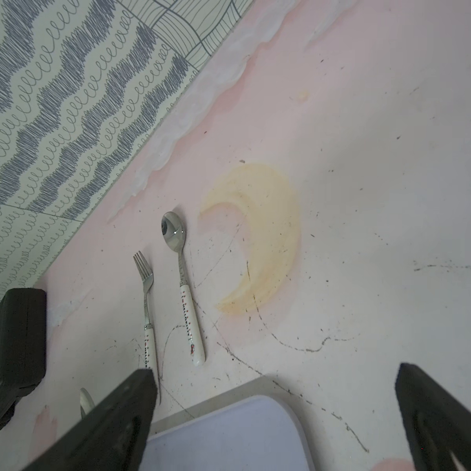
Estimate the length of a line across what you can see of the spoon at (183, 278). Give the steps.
True size ≈ 17.3 cm
Edges: (169, 211), (202, 363)
Apparent size = √((202 − 169)² + (363 − 211)²) = 156 px
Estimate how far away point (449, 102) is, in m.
0.19
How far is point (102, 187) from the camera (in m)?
0.54
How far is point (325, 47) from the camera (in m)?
0.27
